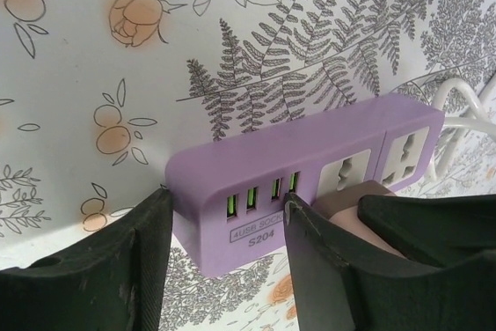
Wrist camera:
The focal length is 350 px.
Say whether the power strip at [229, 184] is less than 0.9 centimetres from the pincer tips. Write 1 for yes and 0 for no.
0
